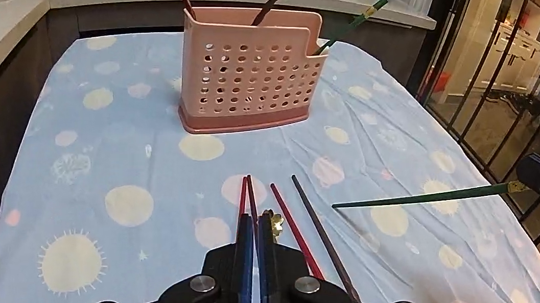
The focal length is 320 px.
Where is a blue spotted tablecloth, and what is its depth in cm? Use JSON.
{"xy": [91, 167], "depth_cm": 32.2}
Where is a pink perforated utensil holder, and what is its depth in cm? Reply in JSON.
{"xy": [252, 75], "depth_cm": 37.1}
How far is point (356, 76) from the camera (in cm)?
61.6
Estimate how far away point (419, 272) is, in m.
0.28
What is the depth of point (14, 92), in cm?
51.1
